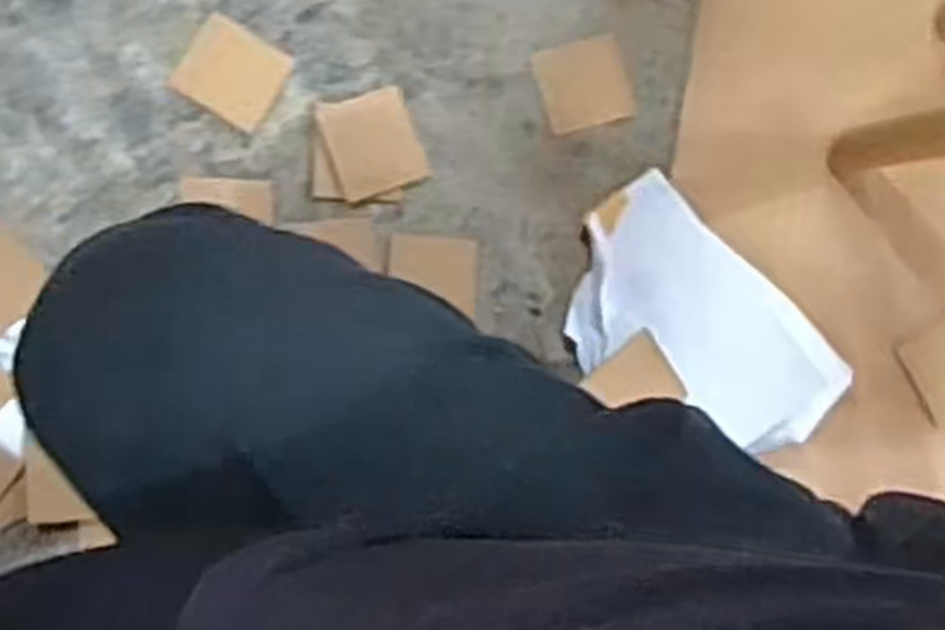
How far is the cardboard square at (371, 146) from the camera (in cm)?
83.6
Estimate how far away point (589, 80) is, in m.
0.860
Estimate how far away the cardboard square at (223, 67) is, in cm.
82.0
